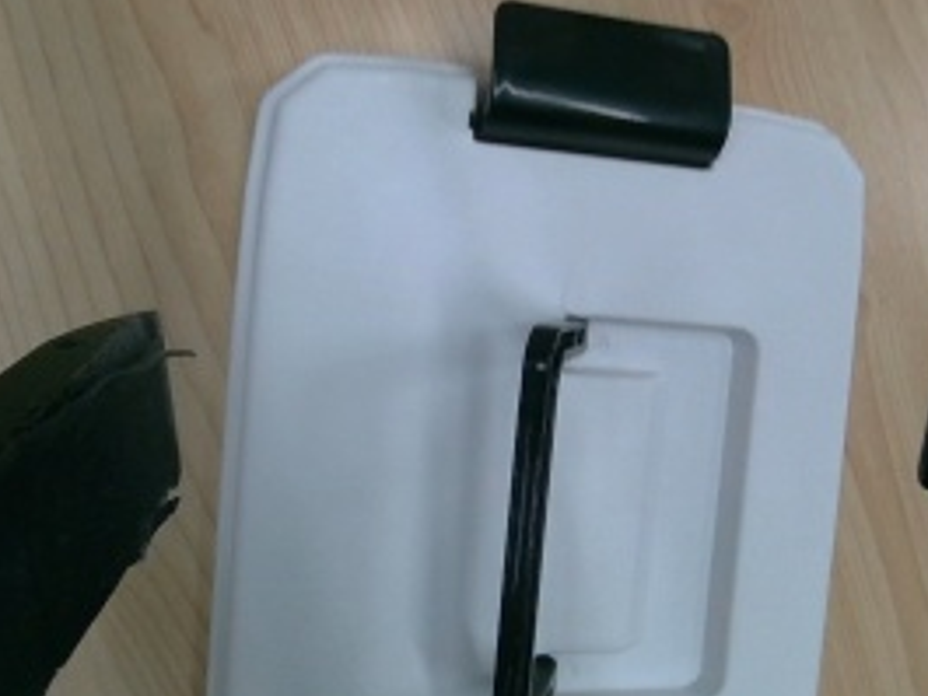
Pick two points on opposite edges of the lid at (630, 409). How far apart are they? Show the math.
Physical size ~ 17.9 cm
Opposite edges: (228, 379), (847, 426)
Size in the image = sqrt((847 - 228)**2 + (426 - 379)**2) = 621 px
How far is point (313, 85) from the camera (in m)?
0.19
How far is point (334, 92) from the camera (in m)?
0.19
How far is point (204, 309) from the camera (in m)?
0.21
